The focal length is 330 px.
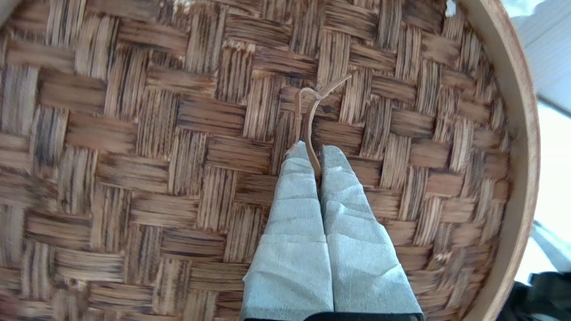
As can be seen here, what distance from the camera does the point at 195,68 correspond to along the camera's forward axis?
145mm

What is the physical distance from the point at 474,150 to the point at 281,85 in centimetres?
11.1

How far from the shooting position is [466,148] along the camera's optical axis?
0.578ft

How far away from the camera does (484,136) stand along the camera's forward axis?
6.94 inches

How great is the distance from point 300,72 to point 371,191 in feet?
0.229

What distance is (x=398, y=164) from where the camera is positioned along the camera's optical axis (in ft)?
0.564

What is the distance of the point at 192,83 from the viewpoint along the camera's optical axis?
5.75 inches

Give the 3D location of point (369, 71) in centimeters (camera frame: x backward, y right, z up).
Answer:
(-16.3, 4.2, 4.4)

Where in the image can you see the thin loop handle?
(311,107)

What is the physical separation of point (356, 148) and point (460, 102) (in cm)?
6.1

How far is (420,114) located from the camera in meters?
0.172

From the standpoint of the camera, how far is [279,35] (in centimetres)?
15.0

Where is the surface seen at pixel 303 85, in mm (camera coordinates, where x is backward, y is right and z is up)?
(-158, 9, 36)

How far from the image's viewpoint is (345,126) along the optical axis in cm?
16.8
